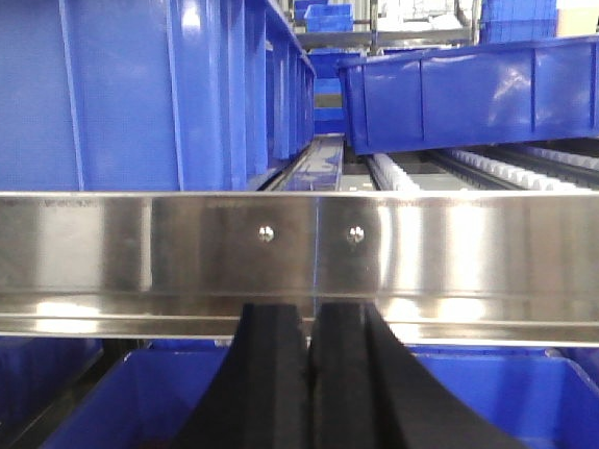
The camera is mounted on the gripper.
Question: Do you think the steel rail seen at x=305, y=252 or the spot at pixel x=546, y=17 is closer to the camera?
1: the steel rail seen at x=305, y=252
2: the spot at pixel x=546, y=17
Answer: 1

Question: Report the depth value at the tilted bin seen at x=472, y=92.
1: 886 millimetres
2: 2858 millimetres
3: 1591 millimetres
Answer: 1

Question: The spot at pixel x=1, y=136 — depth?
1: 689 millimetres
2: 334 millimetres
3: 1422 millimetres
4: 162 millimetres
Answer: 2

Question: the depth at the spot at pixel x=406, y=409?
1: 74 millimetres
2: 156 millimetres
3: 35 millimetres
Answer: 1

Question: Given the spot at pixel x=23, y=32 and the spot at pixel x=439, y=401, return the one closer to the camera.
1: the spot at pixel x=439, y=401
2: the spot at pixel x=23, y=32
Answer: 1

Question: What's the camera's distance to the spot at pixel x=66, y=111?
1: 198 millimetres
2: 536 millimetres
3: 325 millimetres
Answer: 3

